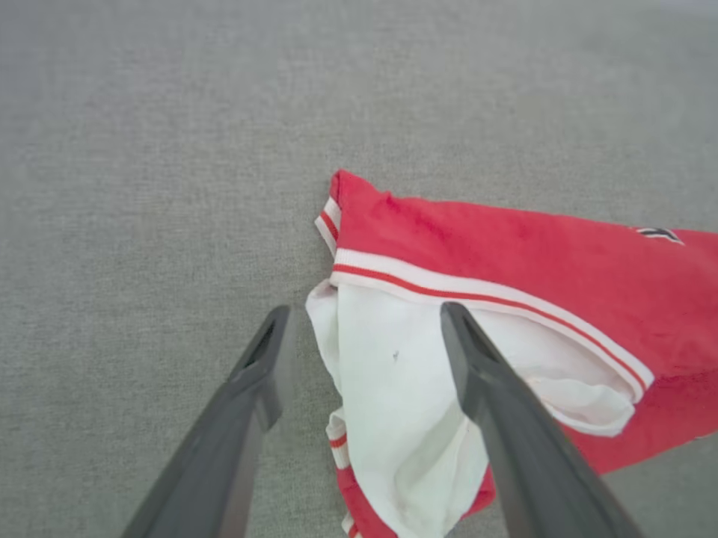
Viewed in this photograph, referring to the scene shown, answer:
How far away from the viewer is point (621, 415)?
0.156 meters

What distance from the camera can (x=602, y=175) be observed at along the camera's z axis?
0.786ft

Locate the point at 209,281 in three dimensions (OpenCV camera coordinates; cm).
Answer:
(-7.5, 0.6, 18.6)

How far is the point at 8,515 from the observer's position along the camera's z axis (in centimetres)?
14.7

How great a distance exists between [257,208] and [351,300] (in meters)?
0.079

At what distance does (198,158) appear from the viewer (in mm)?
210

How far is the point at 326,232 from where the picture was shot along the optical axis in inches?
7.88

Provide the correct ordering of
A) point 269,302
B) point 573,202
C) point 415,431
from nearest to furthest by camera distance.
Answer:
point 415,431
point 269,302
point 573,202

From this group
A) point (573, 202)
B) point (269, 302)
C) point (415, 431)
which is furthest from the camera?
point (573, 202)

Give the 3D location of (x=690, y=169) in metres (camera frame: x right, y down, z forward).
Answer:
(0.244, -0.074, 0.253)

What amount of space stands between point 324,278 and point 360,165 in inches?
2.91

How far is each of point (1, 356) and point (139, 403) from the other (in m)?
0.069

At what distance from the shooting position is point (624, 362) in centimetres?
16.7

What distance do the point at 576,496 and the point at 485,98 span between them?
0.258 m

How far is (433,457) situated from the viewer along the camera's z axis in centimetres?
14.5

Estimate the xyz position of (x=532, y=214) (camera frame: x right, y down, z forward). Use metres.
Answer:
(0.101, -0.032, 0.208)

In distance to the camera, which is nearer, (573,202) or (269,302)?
(269,302)

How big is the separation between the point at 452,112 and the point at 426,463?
0.694 ft

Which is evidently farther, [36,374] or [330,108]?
[330,108]

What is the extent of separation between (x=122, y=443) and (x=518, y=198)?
246mm

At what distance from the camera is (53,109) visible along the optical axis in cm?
21.6

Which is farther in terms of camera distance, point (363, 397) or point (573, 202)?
point (573, 202)

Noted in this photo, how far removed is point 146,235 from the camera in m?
0.191
